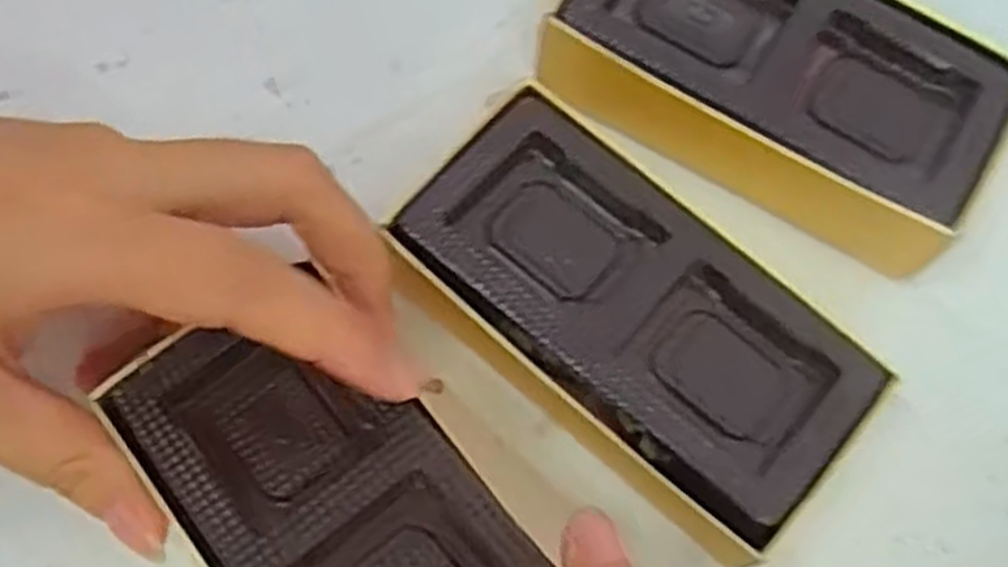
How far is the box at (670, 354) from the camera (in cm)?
23.7
